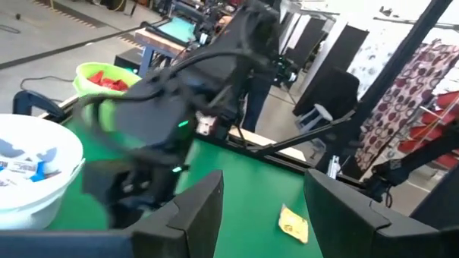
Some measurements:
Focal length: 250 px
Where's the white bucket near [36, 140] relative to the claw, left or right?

left

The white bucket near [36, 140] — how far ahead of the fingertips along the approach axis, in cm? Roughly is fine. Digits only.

24

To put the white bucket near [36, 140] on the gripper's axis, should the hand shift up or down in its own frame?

down

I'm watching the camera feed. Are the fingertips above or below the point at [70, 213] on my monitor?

above

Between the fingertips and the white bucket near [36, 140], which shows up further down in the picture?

the fingertips

